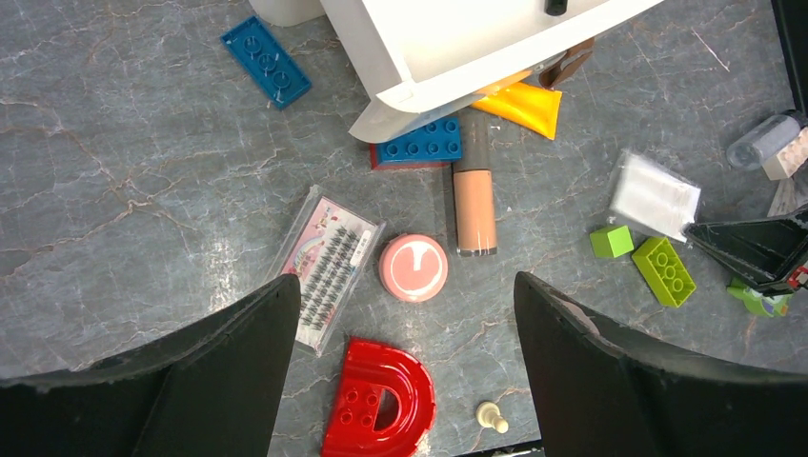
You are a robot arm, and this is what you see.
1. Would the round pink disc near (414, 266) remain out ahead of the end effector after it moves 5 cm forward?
Yes.
